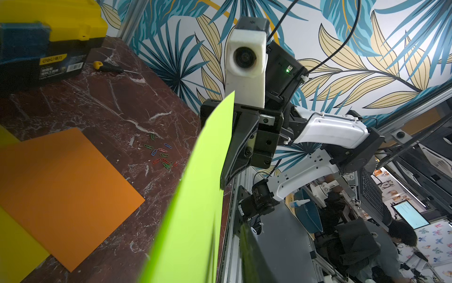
(1) What side-to-side motion aligns the claw with the orange document at pixel <66, 195>? Roughly is fine.
Solution: 28 cm to the left or so.
(2) Still short of the orange document at pixel <66, 195> after the jaws advance 8.4 cm straight ahead? Reply YES or NO.
Solution: YES
